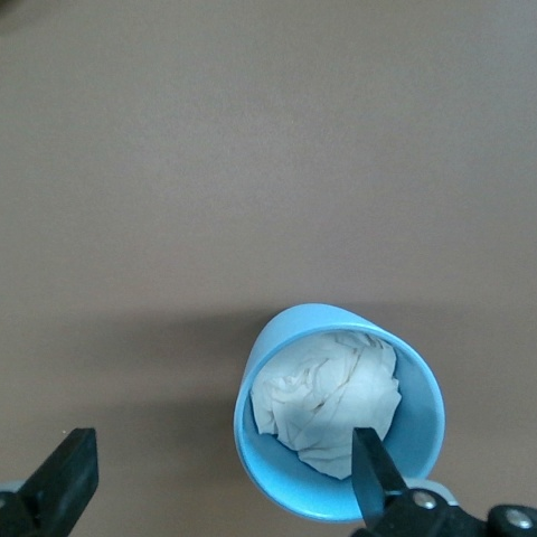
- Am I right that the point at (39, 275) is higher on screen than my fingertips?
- yes
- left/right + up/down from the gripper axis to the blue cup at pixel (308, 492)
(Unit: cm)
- right 3.3 centimeters; down 2.8 centimeters
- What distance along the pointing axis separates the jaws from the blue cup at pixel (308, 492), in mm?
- 10 millimeters
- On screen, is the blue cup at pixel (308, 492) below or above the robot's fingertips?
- below
